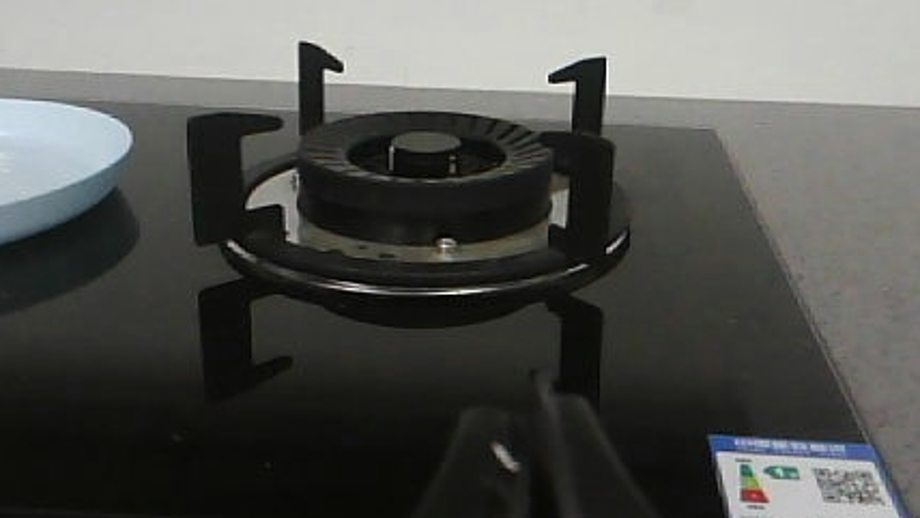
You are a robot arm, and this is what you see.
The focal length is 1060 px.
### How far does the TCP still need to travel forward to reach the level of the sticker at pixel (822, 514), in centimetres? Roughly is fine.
The sticker at pixel (822, 514): 13 centimetres.

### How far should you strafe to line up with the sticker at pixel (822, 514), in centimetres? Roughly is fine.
Estimate: 8 centimetres right.

